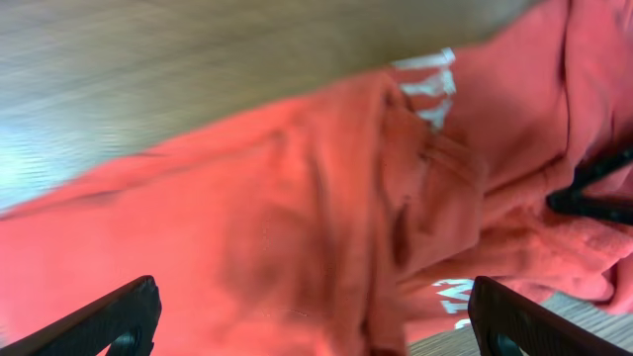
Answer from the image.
### Would a 7 in advance of the TCP along its approach vector fall short of the red fabric at pixel x=315, y=219? (Y/N)
N.

